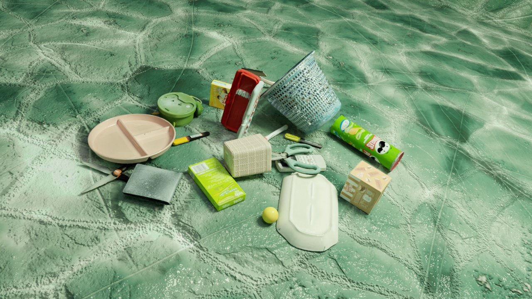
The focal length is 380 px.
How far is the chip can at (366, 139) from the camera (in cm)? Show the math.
Edges: (334, 121), (398, 162)
True size across the view ≈ 24.4 cm
Size in the image = √((398 − 334)² + (162 − 121)²) = 76 px
Distance from the camera = focal length × true size ÷ size in the image = 380 × 24.4 ÷ 76 = 122.0 cm
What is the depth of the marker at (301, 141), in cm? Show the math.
Edges: (284, 135), (321, 147)
True size across the view ≈ 12.5 cm
Size in the image = √((321 − 284)² + (147 − 135)²) = 39 px
Distance from the camera = focal length × true size ÷ size in the image = 380 × 12.5 ÷ 39 = 121.8 cm
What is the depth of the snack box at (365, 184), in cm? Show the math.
Edges: (375, 168), (353, 204)
True size across the view ≈ 11.7 cm
Size in the image = √((375 − 353)² + (204 − 168)²) = 42 px
Distance from the camera = focal length × true size ÷ size in the image = 380 × 11.7 ÷ 42 = 105.9 cm
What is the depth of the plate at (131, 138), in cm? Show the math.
Edges: (87, 141), (175, 133)
True size across the view ≈ 24.5 cm
Size in the image = √((175 − 87)² + (141 − 133)²) = 88 px
Distance from the camera = focal length × true size ÷ size in the image = 380 × 24.5 ÷ 88 = 105.8 cm
